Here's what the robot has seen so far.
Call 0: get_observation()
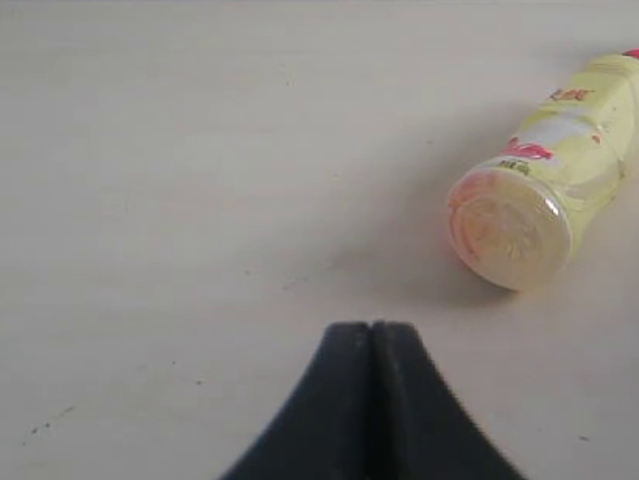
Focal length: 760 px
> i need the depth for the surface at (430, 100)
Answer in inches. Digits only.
20.3
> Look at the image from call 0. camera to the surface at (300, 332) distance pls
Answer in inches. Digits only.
13.9
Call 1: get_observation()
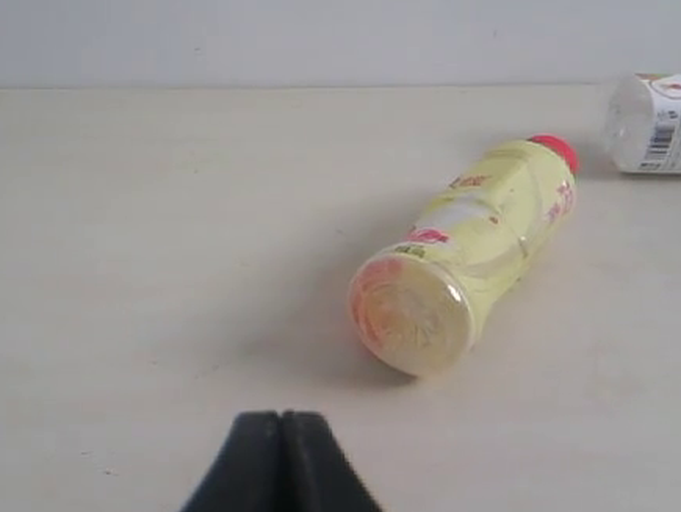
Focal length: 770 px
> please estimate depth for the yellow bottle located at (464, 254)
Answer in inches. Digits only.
13.5
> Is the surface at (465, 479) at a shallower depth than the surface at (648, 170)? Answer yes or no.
yes
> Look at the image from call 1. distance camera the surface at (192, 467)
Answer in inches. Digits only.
12.7
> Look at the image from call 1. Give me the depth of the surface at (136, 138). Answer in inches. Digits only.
22.5
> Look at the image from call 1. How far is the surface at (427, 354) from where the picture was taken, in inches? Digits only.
13.7
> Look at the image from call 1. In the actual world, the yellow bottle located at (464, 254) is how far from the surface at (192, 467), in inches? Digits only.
5.9
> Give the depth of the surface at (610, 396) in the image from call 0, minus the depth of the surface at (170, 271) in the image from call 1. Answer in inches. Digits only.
-4.5
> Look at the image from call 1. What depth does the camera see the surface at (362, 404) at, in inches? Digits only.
14.2
